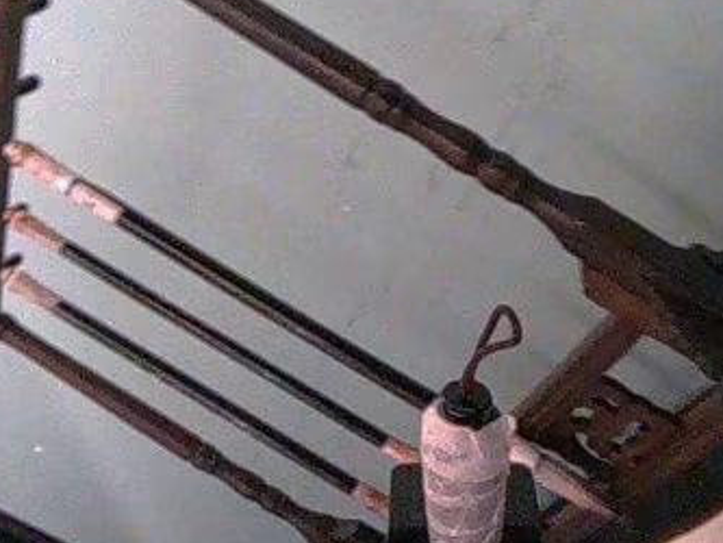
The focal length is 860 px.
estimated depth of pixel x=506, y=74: 35.8cm
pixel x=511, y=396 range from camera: 50.8cm
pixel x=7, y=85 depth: 31.9cm
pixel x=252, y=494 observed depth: 43.5cm
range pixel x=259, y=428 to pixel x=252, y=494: 6.9cm
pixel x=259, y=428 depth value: 38.1cm
